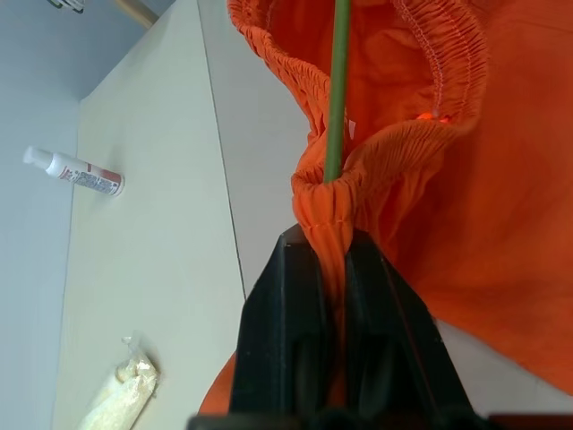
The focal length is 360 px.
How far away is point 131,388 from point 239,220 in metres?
0.212

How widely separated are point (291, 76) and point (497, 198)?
0.162 meters

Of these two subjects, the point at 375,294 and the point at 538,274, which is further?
the point at 538,274

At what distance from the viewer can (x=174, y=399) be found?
14.00 inches

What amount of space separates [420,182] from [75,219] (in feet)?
2.127

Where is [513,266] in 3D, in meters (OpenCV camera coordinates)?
(0.128, 0.028, 0.195)

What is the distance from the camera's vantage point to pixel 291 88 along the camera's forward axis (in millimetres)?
117

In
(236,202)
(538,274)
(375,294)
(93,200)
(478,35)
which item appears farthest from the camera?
(93,200)

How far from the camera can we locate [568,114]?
20.1cm

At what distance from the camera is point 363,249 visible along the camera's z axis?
0.072 metres

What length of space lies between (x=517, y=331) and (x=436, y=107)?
0.140 meters

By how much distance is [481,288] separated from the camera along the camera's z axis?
19.9 cm

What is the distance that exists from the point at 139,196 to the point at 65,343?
247 mm

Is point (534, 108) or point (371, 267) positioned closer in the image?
point (371, 267)

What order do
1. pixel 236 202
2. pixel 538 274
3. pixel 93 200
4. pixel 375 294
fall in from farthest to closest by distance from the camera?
pixel 93 200 > pixel 236 202 > pixel 538 274 > pixel 375 294

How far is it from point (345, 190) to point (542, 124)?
205mm

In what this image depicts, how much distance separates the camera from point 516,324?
0.186 m

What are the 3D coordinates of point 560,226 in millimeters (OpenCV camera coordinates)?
(149, 5, 188)

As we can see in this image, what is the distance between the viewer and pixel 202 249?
1.286 feet

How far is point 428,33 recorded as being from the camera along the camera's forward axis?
0.381ft

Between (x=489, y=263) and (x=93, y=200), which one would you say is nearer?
(x=489, y=263)

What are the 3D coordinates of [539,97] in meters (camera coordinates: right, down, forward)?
(0.156, -0.073, 0.213)

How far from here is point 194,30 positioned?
0.548 m
